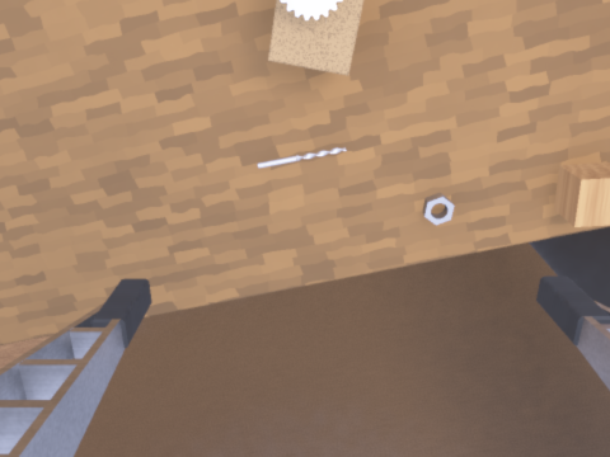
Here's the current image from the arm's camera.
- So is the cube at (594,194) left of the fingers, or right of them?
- Right.
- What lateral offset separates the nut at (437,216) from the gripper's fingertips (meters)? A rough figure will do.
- Right: 0.09 meters.
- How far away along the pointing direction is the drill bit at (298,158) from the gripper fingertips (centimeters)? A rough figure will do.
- 25 centimeters.
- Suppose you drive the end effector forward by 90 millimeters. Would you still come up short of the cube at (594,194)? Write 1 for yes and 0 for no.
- 1
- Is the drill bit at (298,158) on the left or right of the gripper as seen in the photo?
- Left.
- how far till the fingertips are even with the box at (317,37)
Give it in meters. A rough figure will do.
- 0.18 meters.
